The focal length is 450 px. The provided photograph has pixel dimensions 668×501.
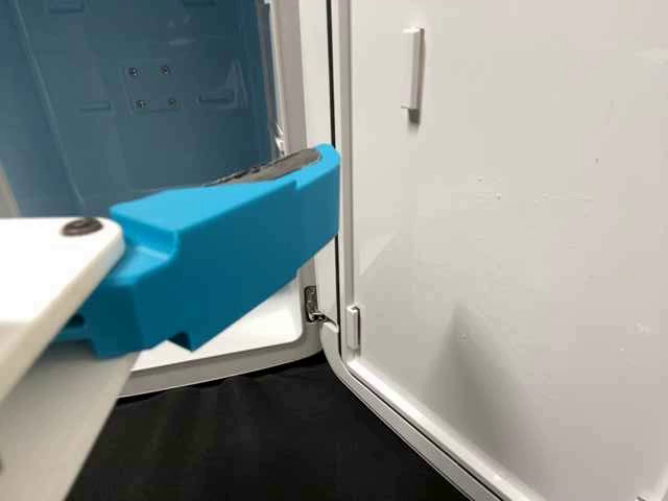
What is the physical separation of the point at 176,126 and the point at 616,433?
1.457ft

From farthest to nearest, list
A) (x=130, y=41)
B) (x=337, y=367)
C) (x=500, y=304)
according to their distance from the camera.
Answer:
(x=130, y=41) > (x=337, y=367) > (x=500, y=304)

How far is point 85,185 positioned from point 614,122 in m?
0.476

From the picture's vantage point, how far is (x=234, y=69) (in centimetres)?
45.8

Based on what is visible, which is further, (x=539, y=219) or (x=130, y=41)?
(x=130, y=41)

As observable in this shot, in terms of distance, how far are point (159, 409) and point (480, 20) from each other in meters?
0.338

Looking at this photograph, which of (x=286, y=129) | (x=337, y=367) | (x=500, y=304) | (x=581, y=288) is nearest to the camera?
(x=581, y=288)

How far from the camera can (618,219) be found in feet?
0.533

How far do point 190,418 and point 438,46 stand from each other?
306 millimetres

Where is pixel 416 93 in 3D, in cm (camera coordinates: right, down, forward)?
(4.1, -7.5, 21.6)

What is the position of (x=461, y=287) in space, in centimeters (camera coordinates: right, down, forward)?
(6.7, 1.9, 23.2)

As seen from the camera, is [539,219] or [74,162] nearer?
[539,219]

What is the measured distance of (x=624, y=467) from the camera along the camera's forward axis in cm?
19.1

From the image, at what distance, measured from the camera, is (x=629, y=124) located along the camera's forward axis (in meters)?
0.151

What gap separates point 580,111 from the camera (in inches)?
6.35

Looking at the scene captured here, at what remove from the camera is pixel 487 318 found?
225 mm

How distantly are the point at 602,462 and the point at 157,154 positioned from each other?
1.491 feet

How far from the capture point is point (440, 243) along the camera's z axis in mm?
234

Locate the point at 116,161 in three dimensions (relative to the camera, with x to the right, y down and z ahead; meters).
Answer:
(-0.221, -0.093, 0.474)

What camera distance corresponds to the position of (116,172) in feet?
1.570

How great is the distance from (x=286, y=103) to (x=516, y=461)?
245 millimetres

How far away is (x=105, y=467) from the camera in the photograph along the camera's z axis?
31.8cm

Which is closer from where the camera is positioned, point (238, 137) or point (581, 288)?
point (581, 288)
